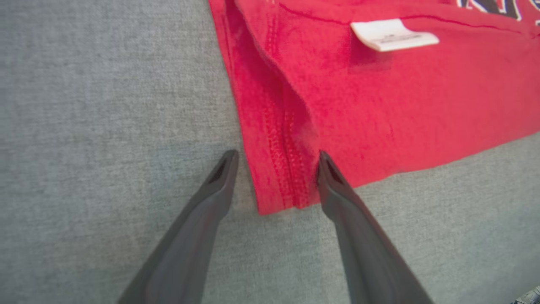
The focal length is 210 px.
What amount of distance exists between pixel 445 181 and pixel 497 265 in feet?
0.318

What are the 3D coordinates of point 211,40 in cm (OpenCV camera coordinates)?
(-2.6, -4.8, 9.2)

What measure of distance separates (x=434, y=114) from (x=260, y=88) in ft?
0.347

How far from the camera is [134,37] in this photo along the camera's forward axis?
85 mm

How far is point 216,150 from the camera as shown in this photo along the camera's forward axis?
93 mm

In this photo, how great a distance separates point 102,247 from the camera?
0.083 m

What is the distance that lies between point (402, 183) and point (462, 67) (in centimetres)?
8.5

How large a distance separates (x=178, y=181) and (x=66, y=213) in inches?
1.79

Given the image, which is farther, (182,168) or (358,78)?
(358,78)

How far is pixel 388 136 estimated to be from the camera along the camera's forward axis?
0.114 meters

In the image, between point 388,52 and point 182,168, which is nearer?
point 182,168

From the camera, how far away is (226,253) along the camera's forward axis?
0.313 feet

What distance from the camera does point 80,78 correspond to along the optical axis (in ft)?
0.264

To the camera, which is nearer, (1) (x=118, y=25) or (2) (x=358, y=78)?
(1) (x=118, y=25)

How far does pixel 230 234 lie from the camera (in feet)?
0.314

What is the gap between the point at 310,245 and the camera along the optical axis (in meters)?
0.105

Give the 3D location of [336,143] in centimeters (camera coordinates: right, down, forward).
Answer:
(3.4, -0.2, 10.7)

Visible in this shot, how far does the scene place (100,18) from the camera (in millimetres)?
82

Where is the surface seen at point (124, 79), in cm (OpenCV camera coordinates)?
(-6.1, -2.8, 8.4)

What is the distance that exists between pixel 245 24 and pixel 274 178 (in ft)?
0.240

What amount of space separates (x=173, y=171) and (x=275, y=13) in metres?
0.086
